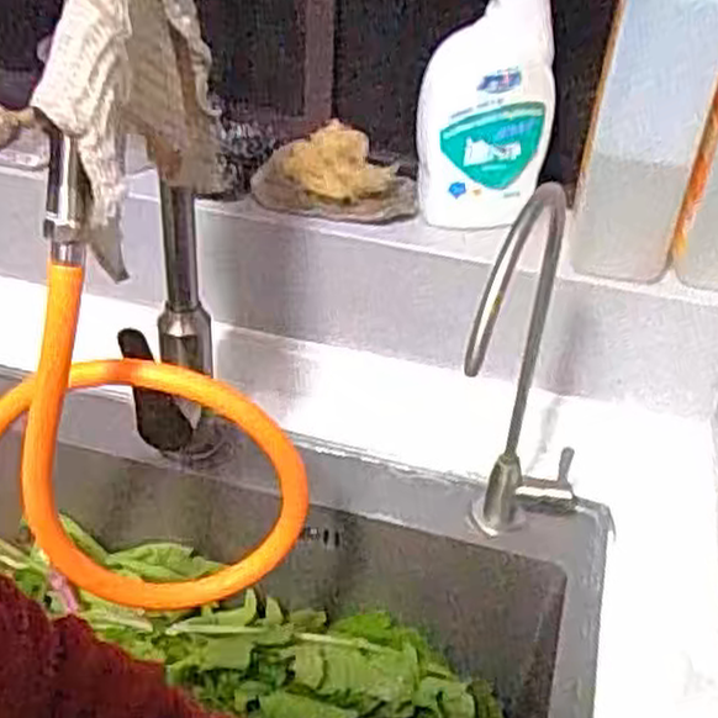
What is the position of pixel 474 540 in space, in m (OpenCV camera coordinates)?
(0.089, 0.140, 0.720)

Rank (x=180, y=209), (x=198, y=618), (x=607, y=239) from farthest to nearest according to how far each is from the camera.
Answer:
(x=198, y=618)
(x=607, y=239)
(x=180, y=209)

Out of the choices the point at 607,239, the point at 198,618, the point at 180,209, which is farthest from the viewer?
the point at 198,618

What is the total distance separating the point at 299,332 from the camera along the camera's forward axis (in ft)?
2.767

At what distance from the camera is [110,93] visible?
44.0 centimetres

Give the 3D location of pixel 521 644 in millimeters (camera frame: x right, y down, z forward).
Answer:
(128, 225, 740)

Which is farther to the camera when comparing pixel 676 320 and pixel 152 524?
pixel 152 524

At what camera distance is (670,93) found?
0.635 m

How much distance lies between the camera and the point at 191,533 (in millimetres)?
799

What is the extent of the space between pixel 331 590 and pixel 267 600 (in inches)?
2.32

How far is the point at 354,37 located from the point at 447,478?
13.94 inches

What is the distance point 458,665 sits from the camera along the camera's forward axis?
76.5 cm

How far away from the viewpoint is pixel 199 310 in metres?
0.703

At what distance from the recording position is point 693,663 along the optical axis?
0.595m

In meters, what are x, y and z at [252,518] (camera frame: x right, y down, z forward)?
(-0.088, 0.132, 0.775)

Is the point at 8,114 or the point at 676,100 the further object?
the point at 8,114

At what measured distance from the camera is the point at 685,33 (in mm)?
601

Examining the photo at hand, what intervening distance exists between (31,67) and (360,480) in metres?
0.444

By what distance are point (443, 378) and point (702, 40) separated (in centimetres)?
33.6

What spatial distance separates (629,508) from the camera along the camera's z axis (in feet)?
2.461

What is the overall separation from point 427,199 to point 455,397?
6.89 inches

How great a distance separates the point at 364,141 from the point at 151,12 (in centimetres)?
31.0

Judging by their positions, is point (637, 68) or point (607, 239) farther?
point (607, 239)
